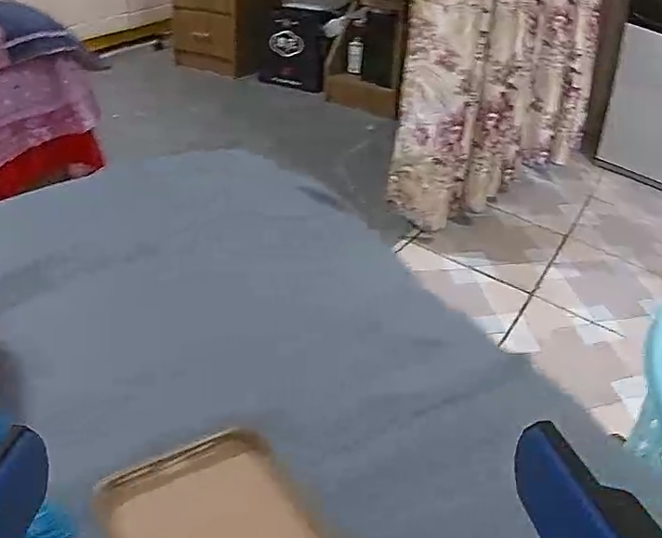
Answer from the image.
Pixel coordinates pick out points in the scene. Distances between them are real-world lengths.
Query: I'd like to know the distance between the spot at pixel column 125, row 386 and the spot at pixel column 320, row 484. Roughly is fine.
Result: About 10 cm.
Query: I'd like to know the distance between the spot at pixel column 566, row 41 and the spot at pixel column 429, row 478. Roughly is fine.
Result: About 144 cm.
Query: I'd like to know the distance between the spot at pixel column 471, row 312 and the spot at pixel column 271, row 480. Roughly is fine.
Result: About 94 cm.
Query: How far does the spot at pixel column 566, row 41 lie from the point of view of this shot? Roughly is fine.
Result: About 135 cm.
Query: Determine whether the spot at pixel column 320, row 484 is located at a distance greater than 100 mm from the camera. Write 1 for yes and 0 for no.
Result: 1
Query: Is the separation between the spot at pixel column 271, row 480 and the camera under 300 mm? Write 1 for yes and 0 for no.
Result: 1
